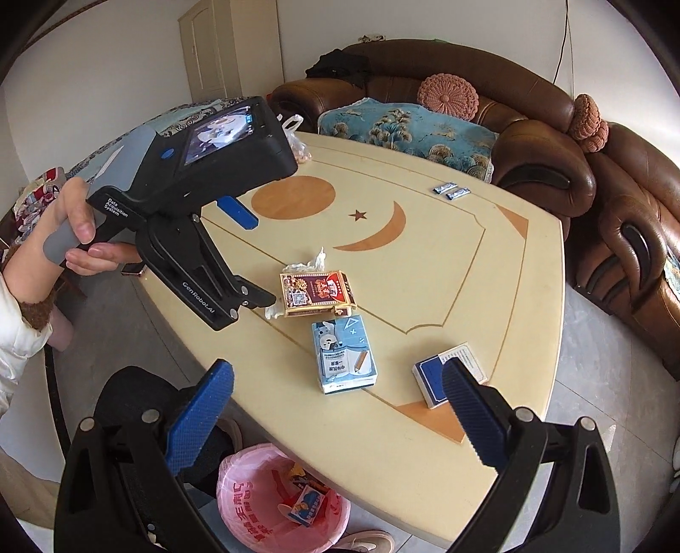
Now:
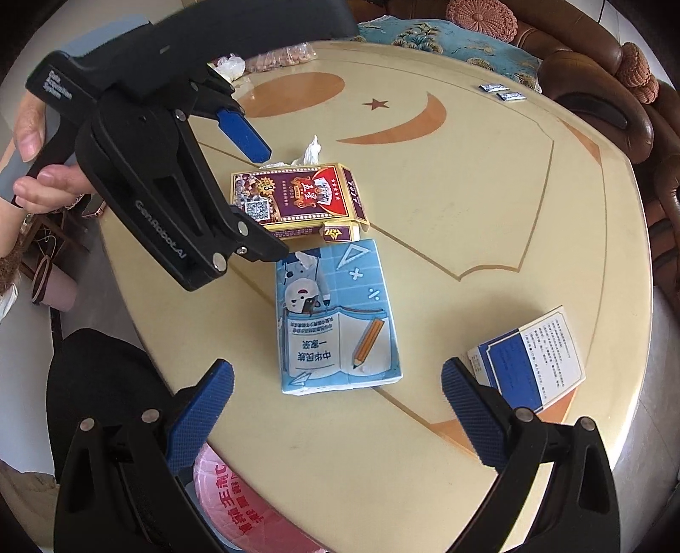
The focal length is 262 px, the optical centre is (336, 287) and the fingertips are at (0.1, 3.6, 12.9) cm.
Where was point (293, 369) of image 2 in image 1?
[327, 374]
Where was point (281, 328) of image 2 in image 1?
[320, 357]
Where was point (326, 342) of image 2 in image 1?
[341, 361]
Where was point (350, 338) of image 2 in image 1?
[352, 359]
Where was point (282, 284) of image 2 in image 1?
[318, 337]
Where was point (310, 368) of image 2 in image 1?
[335, 373]
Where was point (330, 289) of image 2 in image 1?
[341, 339]
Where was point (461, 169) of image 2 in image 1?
[411, 266]
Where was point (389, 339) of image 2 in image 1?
[370, 360]
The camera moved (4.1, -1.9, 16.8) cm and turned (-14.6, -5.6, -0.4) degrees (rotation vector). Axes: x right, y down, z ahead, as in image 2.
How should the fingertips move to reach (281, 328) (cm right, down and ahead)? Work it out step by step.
Match in image 1: (320, 357)
Lens distortion: small
Without the rotation = (320, 357) rotated by (14.6, 5.6, 0.4) degrees = (346, 289)
Parallax in x = 346 − 281 = 65 px
Pixels from centre = 346 − 336 = 10 px
Depth = (focal length × move right − pixels from centre × move ahead) ÷ parallax = (262 × 4.1 − 10 × 16.8) ÷ 65 = (1074.2 − 168) ÷ 65 = 906.2 ÷ 65 = 13.9 cm
Right of the camera = (x − centre x) × depth ÷ focal length = (281 − 336) × 13.9 ÷ 262 = -2.9 cm
Down from the camera = (y − centre y) × depth ÷ focal length = (328 − 287) × 13.9 ÷ 262 = 2.2 cm
Offset = (right, down, depth) − fingertips = (-2.9, 2.2, 13.9) − (0.1, 3.6, 12.9) = (-3.0, -1.4, 1.0) cm
Would closing now pinch that exact spot? maybe
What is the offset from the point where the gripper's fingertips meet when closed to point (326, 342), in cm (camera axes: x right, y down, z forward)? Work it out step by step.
Match in image 1: (341, 361)
Lens distortion: too large to triangulate
Estimated depth ≈ 13.4 cm
Right of the camera = (x − centre x) × depth ÷ focal length = (326 − 336) × 13.4 ÷ 262 = -0.5 cm
Down from the camera = (y − centre y) × depth ÷ focal length = (342 − 287) × 13.4 ÷ 262 = 2.8 cm
Offset = (right, down, depth) − fingertips = (-0.5, 2.8, 13.4) − (0.1, 3.6, 12.9) = (-0.6, -0.8, 0.5) cm
Would closing now pinch that exact spot? maybe
